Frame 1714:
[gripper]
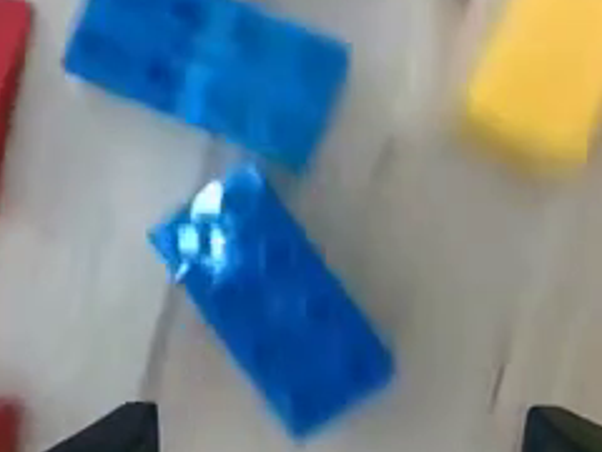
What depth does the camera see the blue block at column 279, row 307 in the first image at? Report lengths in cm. 19.9
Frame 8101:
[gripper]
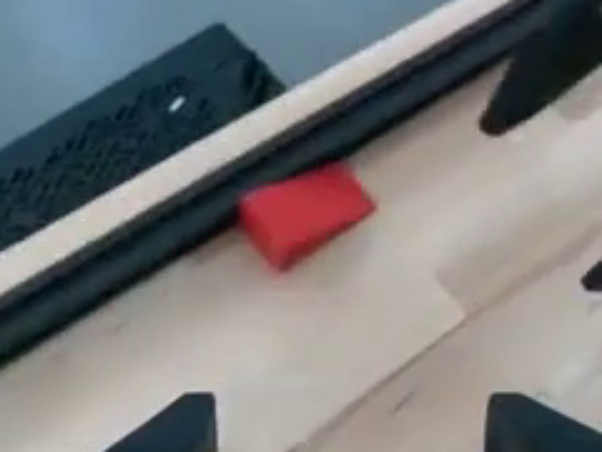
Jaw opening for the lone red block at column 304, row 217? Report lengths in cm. 3.2
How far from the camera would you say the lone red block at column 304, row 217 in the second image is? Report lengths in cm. 35.3
